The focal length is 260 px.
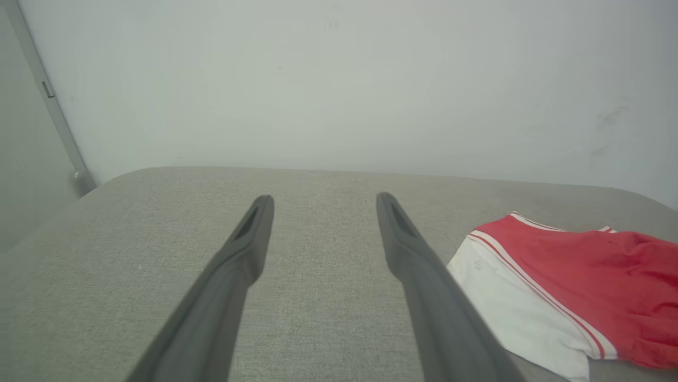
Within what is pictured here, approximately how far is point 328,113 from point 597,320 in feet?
1.833

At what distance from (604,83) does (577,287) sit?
2.050 feet

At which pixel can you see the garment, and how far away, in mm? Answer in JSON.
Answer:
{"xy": [572, 286], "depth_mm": 271}

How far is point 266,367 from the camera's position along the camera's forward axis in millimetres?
196

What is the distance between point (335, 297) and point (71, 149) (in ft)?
2.679

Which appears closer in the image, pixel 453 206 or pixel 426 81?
pixel 453 206

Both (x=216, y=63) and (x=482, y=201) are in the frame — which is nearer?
(x=482, y=201)

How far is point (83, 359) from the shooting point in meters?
0.189

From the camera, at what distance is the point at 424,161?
0.686 m

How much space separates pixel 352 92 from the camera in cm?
59.9

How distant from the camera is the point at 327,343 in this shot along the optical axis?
0.696 ft

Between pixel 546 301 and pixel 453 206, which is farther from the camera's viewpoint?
pixel 453 206

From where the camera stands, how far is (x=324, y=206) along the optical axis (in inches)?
14.97

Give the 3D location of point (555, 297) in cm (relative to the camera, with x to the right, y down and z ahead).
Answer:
(22.4, 11.8, 25.5)

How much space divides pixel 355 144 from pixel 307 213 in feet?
1.120

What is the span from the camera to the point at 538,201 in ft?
1.417

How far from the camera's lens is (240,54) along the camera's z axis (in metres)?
0.557

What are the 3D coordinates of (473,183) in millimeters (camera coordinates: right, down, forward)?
(256, 2, 484)
